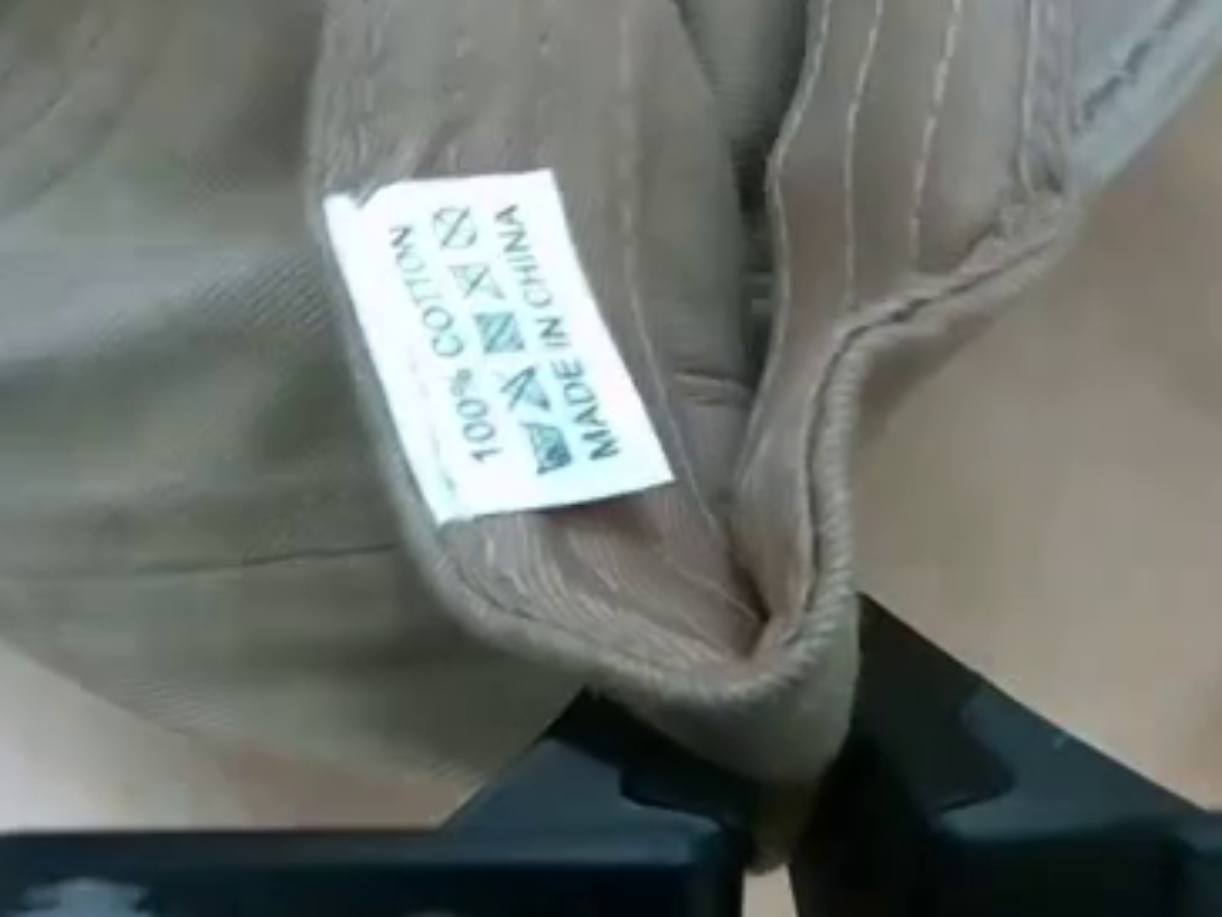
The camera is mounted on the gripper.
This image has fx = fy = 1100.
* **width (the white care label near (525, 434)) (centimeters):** 1.8
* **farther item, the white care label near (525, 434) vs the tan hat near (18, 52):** tan hat
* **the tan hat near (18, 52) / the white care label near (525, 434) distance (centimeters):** 8.8
